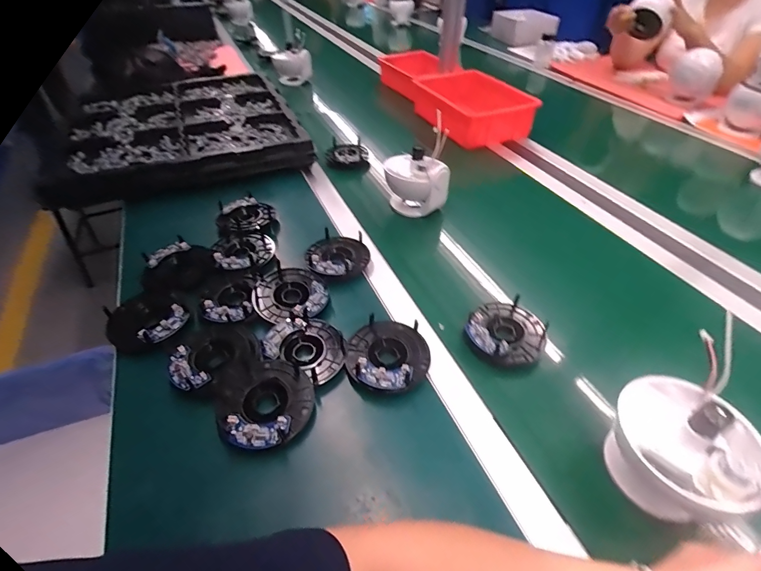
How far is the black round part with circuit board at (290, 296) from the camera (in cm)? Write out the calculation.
Opposite edges: (251, 296), (329, 296)
Actual size ~ 11.1 cm
Size in the image = 329 - 251 = 78 px
Focal length ~ 390 px
Distance from the camera = focal length * actual size / size in the image = 390 * 11.1 / 78 = 55.5 cm
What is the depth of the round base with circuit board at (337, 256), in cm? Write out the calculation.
Opposite edges: (304, 256), (370, 256)
Actual size ~ 10.5 cm
Size in the image = 370 - 304 = 66 px
Distance from the camera = focal length * actual size / size in the image = 390 * 10.5 / 66 = 62.0 cm
